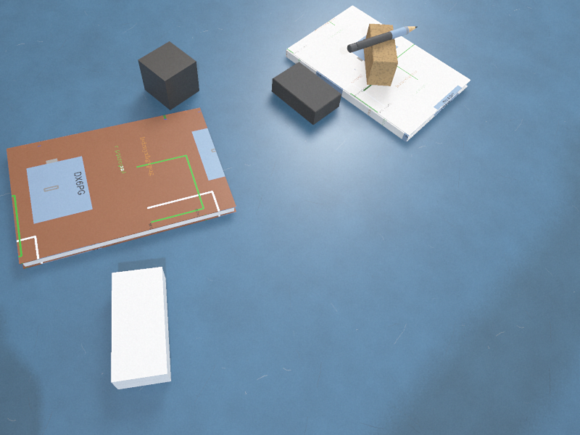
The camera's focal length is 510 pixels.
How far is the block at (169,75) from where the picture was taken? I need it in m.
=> Around 0.563 m.
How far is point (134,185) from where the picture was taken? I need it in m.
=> Around 0.525 m.
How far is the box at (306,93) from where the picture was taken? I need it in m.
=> Around 0.596 m.
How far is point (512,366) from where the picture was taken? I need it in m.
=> Around 0.466 m.
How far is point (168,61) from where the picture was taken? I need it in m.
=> Around 0.574 m.
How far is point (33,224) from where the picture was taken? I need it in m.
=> Around 0.494 m.
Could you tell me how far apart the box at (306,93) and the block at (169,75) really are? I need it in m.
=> Around 0.157 m.
